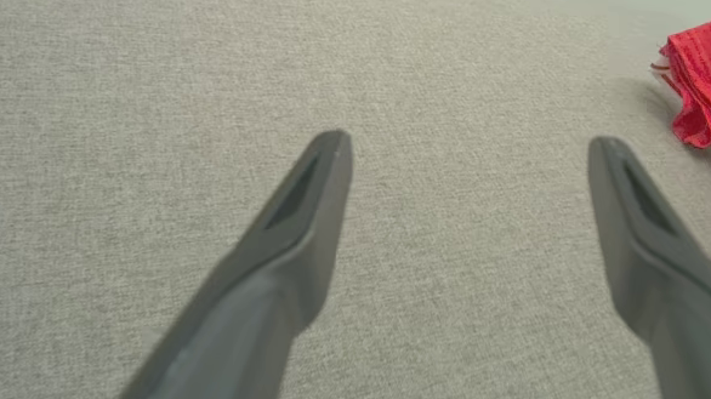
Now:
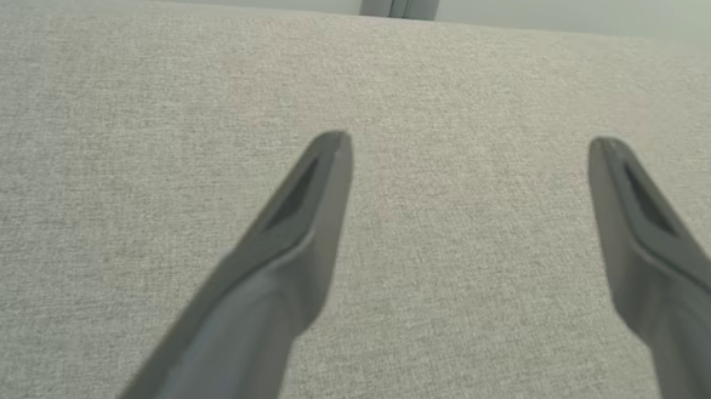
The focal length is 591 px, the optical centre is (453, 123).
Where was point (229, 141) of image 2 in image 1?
[40, 54]
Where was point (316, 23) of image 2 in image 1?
out of view
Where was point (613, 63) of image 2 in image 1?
[492, 7]
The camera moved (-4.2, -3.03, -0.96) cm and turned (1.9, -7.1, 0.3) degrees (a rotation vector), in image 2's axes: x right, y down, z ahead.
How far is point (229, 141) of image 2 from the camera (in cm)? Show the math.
Match in image 1: (40, 54)
Lens distortion: too large to triangulate
Estimated depth ≈ 29.5 cm
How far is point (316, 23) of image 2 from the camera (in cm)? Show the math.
Match in image 1: out of view, so can't triangulate
Estimated depth ≈ 43.0 cm
